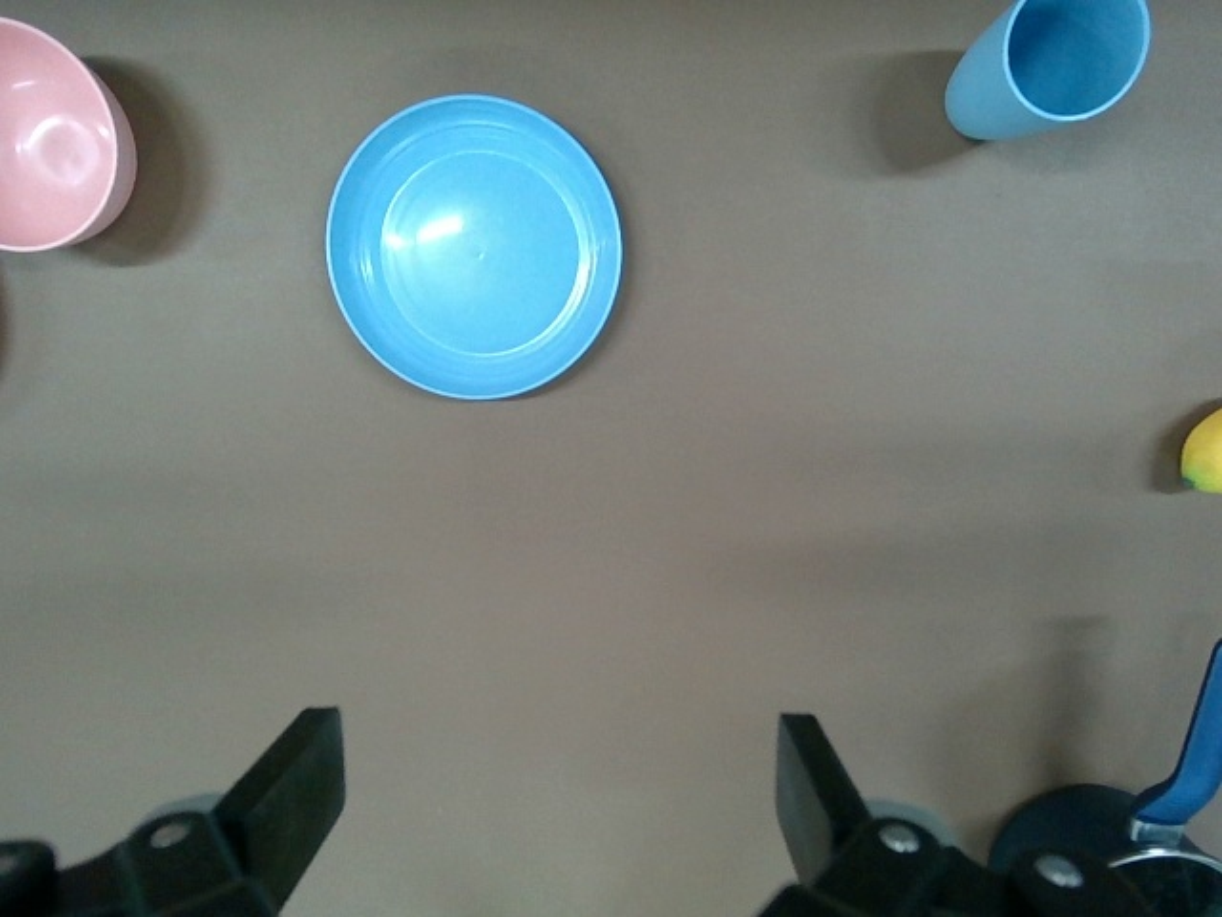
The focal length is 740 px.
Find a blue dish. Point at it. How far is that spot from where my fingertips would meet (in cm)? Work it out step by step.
Where the fingertips would meet: pixel (567, 730), depth ≈ 16.4 cm
Blue dish: pixel (472, 224), depth ≈ 50.8 cm
Ahead = object depth - fingertip depth = 50.8 - 16.4 = 34.4 cm
Right of the fingertips ≈ -8.8 cm
Down from the fingertips ≈ -22.3 cm
Straight-line distance = sqrt(ahead^2 + right^2 + down^2) = sqrt(34.4^2 + (-8.8)^2 + (-22.3)^2) = 41.9 cm
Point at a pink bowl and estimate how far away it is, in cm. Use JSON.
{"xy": [65, 132], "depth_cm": 49.1}
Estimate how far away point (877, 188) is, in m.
0.508
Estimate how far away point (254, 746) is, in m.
0.597
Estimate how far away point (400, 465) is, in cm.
54.9
